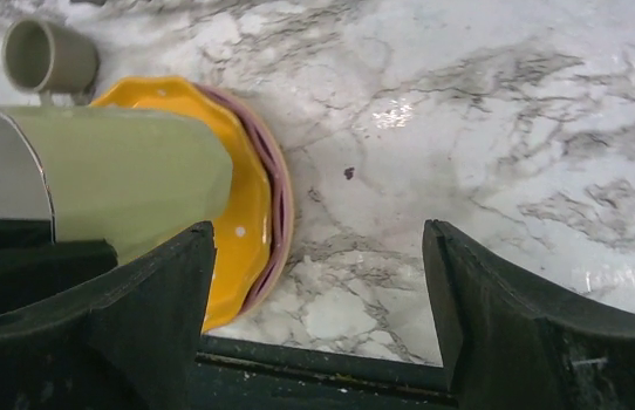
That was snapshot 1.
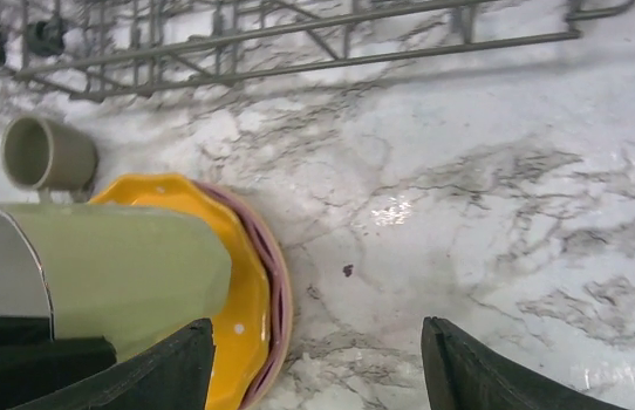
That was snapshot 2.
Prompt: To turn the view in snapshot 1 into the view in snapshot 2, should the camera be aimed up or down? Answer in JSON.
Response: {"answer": "up"}

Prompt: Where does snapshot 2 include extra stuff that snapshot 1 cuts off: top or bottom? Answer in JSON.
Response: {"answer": "top"}

